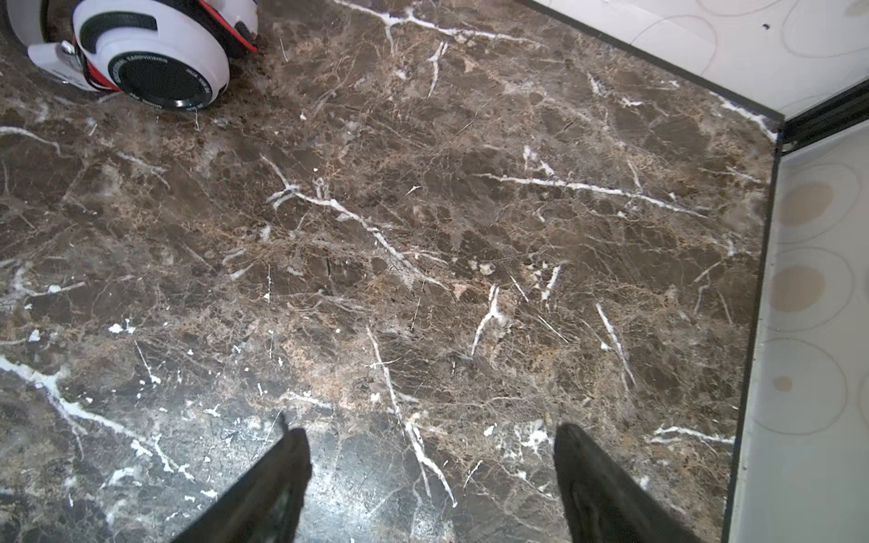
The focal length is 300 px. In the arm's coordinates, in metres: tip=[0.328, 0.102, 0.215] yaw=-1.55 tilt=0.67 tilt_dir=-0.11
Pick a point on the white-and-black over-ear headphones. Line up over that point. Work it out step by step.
White-and-black over-ear headphones: at (155, 50)
Spot straight below the gripper: (409, 368)
Error right in the picture ≈ -0.198 m
Error up in the picture ≈ 0.230 m
Picture right, in the arm's axes = (cos(yaw), sin(yaw)) = (cos(-1.55), sin(-1.55)) = (0.021, -1.000)
Picture up, in the arm's axes = (-sin(yaw), cos(yaw)) = (1.000, 0.021)
Move = error right * picture right + error up * picture up = -0.198 * (0.021, -1.000) + 0.230 * (1.000, 0.021) = (0.226, 0.203) m
Goal = tip + move = (0.328, 0.102) + (0.226, 0.203) = (0.554, 0.305) m
Length of the move = sqrt(0.226^2 + 0.203^2) = 0.304 m
Lined up already (within 0.02 m)? 0.304 >= 0.02, so no
